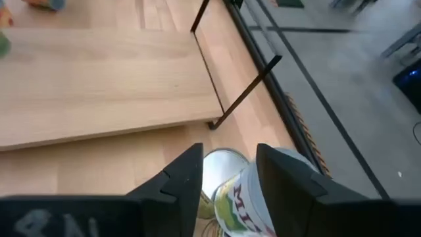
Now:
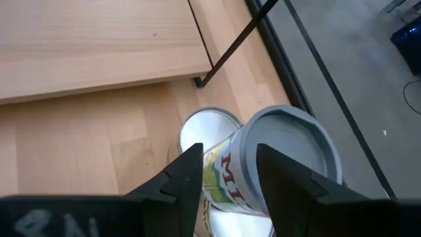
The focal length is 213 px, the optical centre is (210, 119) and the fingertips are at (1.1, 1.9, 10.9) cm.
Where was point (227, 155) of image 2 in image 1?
[238, 185]
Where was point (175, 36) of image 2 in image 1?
[192, 88]
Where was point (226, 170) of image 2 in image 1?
[238, 198]
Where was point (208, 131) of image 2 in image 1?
[222, 168]
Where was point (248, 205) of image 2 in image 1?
[256, 227]
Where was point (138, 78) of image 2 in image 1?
[159, 122]
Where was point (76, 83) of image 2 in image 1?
[111, 126]
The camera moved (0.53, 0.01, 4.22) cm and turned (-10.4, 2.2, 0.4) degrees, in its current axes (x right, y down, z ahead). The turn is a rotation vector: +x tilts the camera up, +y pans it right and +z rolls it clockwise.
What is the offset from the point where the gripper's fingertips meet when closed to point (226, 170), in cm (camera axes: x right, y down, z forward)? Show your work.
Same point in image 1: (238, 198)
Lens distortion: small
With the camera's turn undone = (238, 198) rotated by (10.4, -2.2, -0.4) degrees = (229, 156)
Disparity in y = 156 - 170 = -14 px
Pixels from centre = 156 - 119 = 37 px
Depth = (focal length * move down - pixels from centre * move ahead) / disparity = (213 * 0.01 - 37 * 4.22) / (-14) = (2.13 - 156.14) / (-14) = -154.01 / (-14) = 11.0 cm
Right of the camera = (x - centre x) * depth / focal length = (226 - 210) * 11.0 / 213 = 0.8 cm
Down from the camera = (y - centre y) * depth / focal length = (170 - 119) * 11.0 / 213 = 2.6 cm
From the fingertips = (right, down, depth) - fingertips = (0.8, 2.6, 11.0) - (1.1, 1.9, 10.9) = (-0.3, 0.7, 0.1) cm
Between the fingers? yes
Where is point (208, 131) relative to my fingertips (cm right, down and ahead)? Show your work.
Same point in image 1: (222, 168)
Lens distortion: small
With the camera's turn undone = (222, 168) rotated by (10.4, -2.2, -0.4) degrees = (214, 128)
Disparity in x = 214 - 208 = 6 px, too small to triangulate
Estimated depth ~ 20.8 cm
Right of the camera = (x - centre x) * depth / focal length = (208 - 210) * 20.8 / 213 = -0.2 cm
Down from the camera = (y - centre y) * depth / focal length = (131 - 119) * 20.8 / 213 = 1.2 cm
From the fingertips = (right, down, depth) - fingertips = (-0.2, 1.2, 20.8) - (1.1, 1.9, 10.9) = (-1.3, -0.7, 9.9) cm
Between the fingers? no
